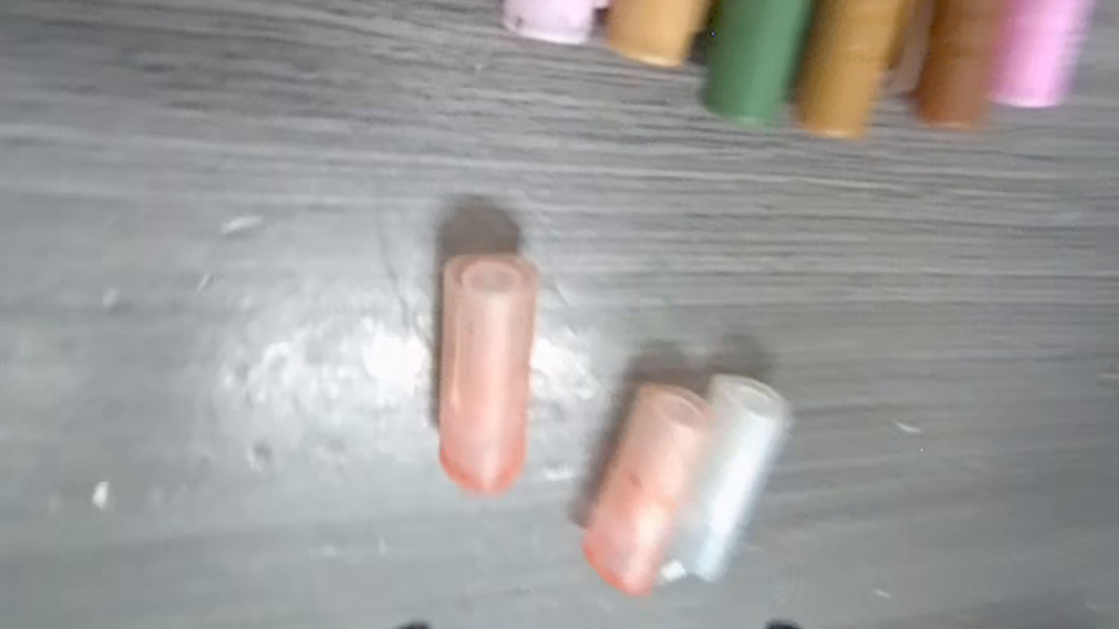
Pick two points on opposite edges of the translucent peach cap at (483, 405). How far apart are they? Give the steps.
True size: about 3.9 cm
Opposite edges: (478, 492), (492, 255)
Size in pixels = sqrt((492 - 478)^2 + (492 - 255)^2) = 237 px
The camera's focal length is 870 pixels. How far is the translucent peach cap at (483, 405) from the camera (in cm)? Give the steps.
Distance = focal length * true size / size in pixels = 870 * 3.9 / 237 = 14.3 cm
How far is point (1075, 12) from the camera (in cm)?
15.6
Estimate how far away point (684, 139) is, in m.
0.15
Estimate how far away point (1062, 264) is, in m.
0.20
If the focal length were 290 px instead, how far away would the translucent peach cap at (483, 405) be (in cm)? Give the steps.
Distance = focal length * true size / size in pixels = 290 * 3.9 / 237 = 4.8 cm
